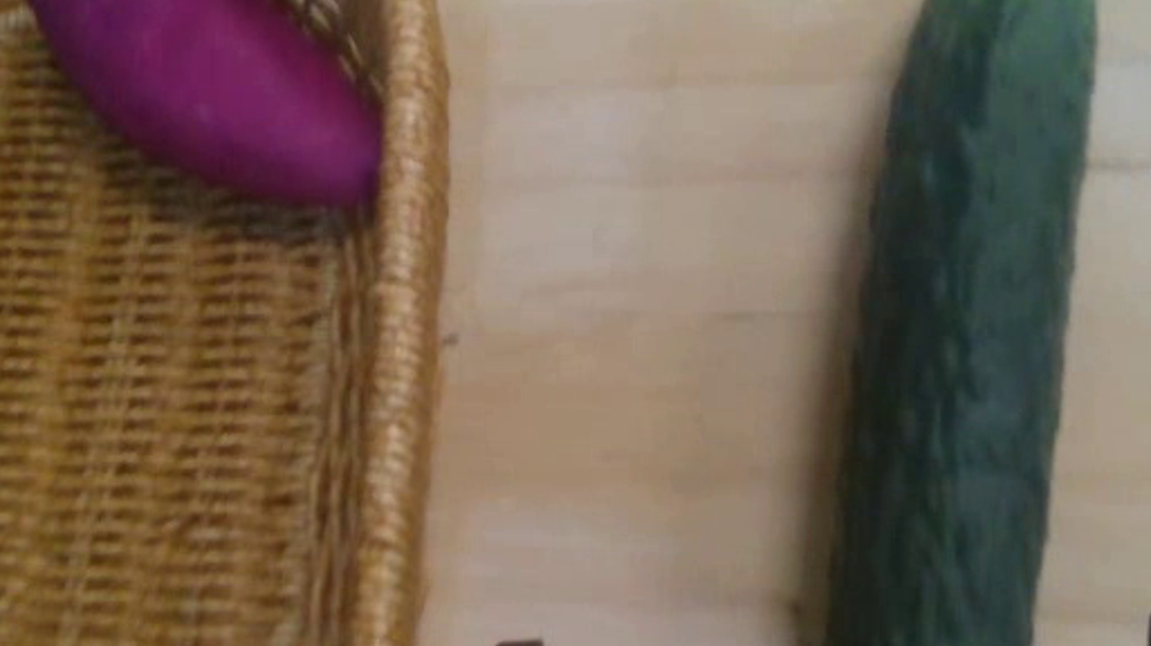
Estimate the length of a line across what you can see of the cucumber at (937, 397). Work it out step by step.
True size ≈ 3.7 cm
Edge pixels: (851, 388), (1059, 411)
Size in the image = √((1059 − 851)² + (411 − 388)²) = 209 px
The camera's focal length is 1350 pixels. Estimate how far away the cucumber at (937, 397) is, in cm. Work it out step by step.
Distance = focal length × true size / size in the image = 1350 × 3.7 / 209 = 23.9 cm
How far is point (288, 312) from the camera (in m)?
0.308
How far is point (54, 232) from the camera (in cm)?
32.6
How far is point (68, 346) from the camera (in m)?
0.317
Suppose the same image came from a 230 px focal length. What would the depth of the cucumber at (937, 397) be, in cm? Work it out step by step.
Distance = focal length × true size / size in the image = 230 × 3.7 / 209 = 4.1 cm
